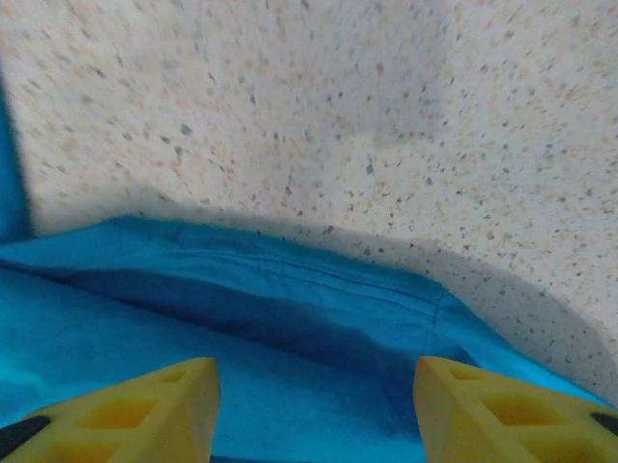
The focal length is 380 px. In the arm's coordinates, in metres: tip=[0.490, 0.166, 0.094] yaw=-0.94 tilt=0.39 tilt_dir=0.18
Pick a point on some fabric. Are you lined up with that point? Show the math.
Fabric: at (316, 337)
Where the gripper would land: (287, 302)
Error right in the picture: about 0.012 m
Error up in the picture: about -0.017 m
Picture right, in the arm's axes = (cos(yaw), sin(yaw)) = (cos(-0.94), sin(-0.94)) = (0.590, -0.808)
Picture up, in the arm's axes = (-sin(yaw), cos(yaw)) = (0.808, 0.590)
Move = error right * picture right + error up * picture up = 0.012 * (0.590, -0.808) + (-0.017) * (0.808, 0.590) = (-0.007, -0.020) m
Target = tip + move = (0.490, 0.166) + (-0.007, -0.020) = (0.483, 0.146) m
Distance to move = sqrt((-0.007)^2 + (-0.020)^2) = 0.021 m
Lined up (within 0.02 m)? 0.021 >= 0.02, so no
